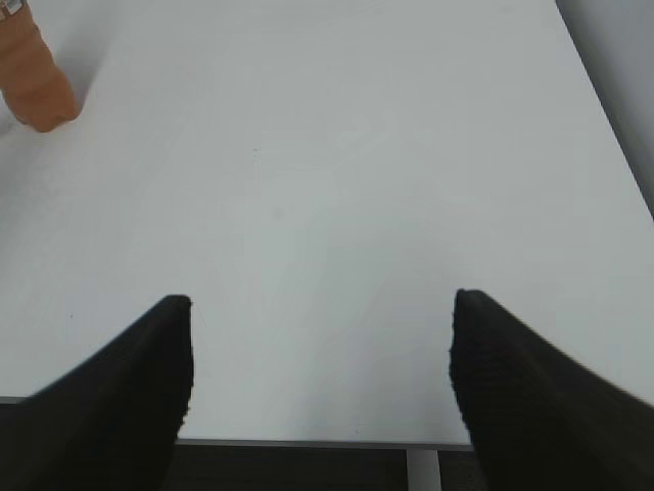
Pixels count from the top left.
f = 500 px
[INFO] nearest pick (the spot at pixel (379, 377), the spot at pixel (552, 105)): the spot at pixel (379, 377)
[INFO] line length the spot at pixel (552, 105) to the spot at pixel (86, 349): 47.9cm
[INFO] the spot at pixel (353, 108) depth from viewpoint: 51.9cm
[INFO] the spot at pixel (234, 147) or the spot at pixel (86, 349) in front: the spot at pixel (86, 349)
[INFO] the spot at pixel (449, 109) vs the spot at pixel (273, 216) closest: the spot at pixel (273, 216)
